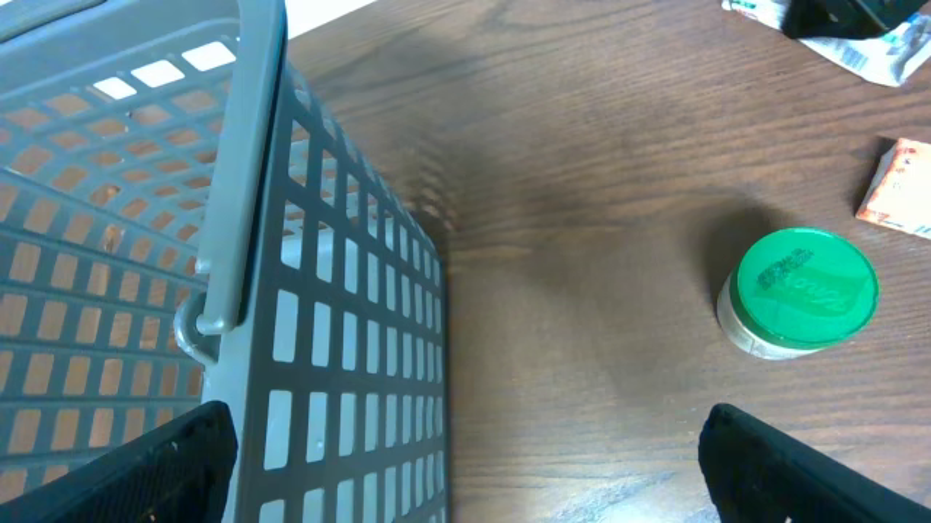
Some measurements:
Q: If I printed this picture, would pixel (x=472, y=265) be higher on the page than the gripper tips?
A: Yes
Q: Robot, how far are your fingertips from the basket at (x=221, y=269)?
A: 8.2 centimetres
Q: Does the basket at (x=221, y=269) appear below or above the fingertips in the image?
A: Above
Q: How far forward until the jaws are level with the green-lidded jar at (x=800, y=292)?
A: 14.8 centimetres
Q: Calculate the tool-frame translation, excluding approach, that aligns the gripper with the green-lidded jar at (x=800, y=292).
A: Right: 17.8 centimetres, down: 5.3 centimetres
